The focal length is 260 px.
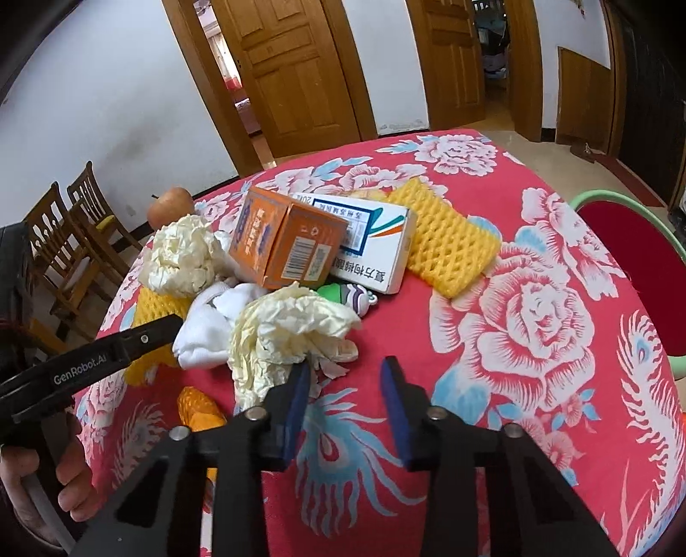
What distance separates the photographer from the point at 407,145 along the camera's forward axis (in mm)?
298

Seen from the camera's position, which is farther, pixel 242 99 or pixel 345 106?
pixel 242 99

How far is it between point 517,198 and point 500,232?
60 mm

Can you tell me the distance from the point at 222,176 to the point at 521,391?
1.988 metres

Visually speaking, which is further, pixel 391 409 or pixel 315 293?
pixel 315 293

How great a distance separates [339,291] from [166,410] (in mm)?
146

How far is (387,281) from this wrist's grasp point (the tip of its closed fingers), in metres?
0.052

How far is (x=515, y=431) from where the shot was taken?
0.206 ft

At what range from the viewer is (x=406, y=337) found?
138 mm

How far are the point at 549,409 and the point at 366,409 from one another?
0.094 meters

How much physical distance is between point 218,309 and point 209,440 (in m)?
0.081

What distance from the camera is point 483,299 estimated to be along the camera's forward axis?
5.49 inches

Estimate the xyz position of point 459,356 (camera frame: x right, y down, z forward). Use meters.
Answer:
(0.059, 0.030, 0.124)

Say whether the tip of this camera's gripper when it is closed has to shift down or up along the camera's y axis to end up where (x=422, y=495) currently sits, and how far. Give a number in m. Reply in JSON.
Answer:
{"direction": "down", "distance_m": 0.050}

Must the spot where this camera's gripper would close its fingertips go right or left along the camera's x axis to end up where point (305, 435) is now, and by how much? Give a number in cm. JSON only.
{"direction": "left", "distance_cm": 2.1}

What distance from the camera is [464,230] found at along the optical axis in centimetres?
14.6

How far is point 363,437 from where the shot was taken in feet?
0.364

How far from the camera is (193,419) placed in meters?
0.104

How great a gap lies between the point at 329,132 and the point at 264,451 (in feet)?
6.640

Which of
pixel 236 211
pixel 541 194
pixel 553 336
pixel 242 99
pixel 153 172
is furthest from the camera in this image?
pixel 242 99

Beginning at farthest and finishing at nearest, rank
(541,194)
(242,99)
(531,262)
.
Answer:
(242,99) > (541,194) > (531,262)

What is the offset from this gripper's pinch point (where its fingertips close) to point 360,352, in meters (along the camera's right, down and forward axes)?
(0.007, -0.007, 0.010)

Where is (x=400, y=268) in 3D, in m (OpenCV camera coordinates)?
(0.032, -0.017, 0.147)

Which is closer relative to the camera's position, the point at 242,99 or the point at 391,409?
the point at 391,409

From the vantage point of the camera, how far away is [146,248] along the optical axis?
0.327 m

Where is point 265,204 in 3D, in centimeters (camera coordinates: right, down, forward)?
(-4.0, -4.8, 12.4)

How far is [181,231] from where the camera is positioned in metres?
0.136
